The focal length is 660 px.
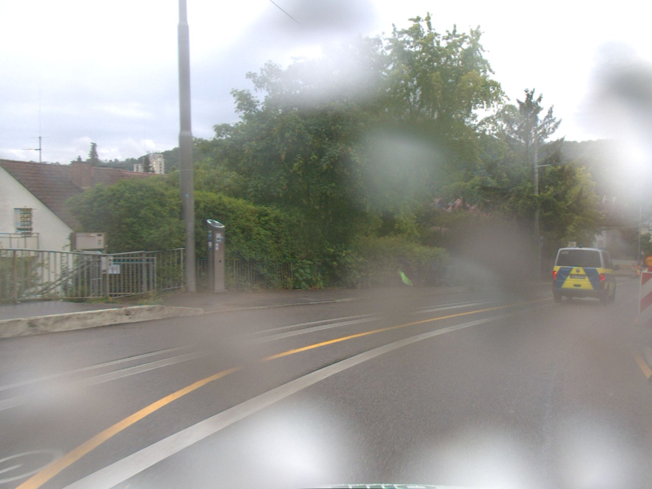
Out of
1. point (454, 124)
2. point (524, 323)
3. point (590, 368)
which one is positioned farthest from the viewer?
point (454, 124)

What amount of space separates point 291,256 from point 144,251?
21.4 ft

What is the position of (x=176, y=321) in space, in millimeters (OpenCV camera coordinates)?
(-2704, 1331, 12021)

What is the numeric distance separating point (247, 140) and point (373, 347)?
16.1 m

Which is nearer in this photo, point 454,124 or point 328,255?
point 328,255

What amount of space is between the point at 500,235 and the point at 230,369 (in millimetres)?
34157

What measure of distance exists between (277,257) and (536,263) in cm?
3458

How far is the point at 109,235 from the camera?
52.2 feet

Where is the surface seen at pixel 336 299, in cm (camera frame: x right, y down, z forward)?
(30, 147, 1833)

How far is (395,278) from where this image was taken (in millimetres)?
26679

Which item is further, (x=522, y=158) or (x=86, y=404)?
(x=522, y=158)

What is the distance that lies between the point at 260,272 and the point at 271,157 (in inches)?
183

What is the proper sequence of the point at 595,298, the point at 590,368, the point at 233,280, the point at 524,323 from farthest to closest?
the point at 595,298 > the point at 233,280 > the point at 524,323 > the point at 590,368

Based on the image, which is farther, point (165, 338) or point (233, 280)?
point (233, 280)

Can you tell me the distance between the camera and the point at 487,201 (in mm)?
51656

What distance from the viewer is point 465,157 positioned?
38471mm

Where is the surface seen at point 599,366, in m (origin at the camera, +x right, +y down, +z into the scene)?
(3.72, 1.58, 8.84)

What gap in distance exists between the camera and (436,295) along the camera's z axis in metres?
23.1

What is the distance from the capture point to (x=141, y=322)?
11623mm

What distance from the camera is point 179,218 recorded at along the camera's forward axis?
16.4 metres

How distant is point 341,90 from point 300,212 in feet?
14.1

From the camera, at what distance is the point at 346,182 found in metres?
22.0

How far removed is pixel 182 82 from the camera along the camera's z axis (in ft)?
53.8
